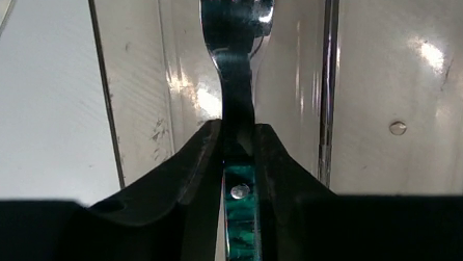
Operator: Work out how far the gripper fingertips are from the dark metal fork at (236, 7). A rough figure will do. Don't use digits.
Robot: Five centimetres.
